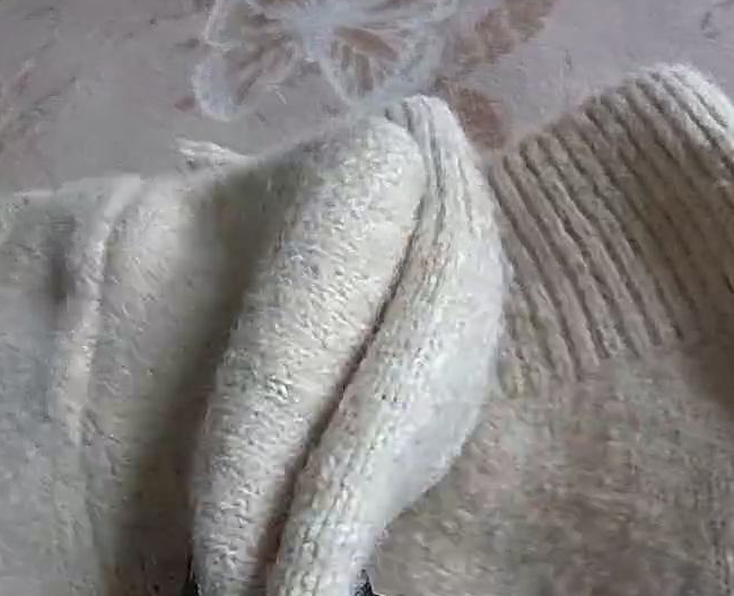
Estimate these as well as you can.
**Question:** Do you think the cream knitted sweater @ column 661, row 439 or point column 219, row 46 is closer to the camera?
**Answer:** The nearer one is the cream knitted sweater @ column 661, row 439.

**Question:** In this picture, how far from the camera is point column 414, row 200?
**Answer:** 5.3 inches from the camera.

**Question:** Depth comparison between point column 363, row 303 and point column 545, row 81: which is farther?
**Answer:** My answer is point column 545, row 81.

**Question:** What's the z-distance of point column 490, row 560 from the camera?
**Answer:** 5.4 inches or so.

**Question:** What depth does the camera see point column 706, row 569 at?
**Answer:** Estimated at 4.8 inches.

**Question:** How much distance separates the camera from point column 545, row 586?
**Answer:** Somewhere near 5.2 inches.

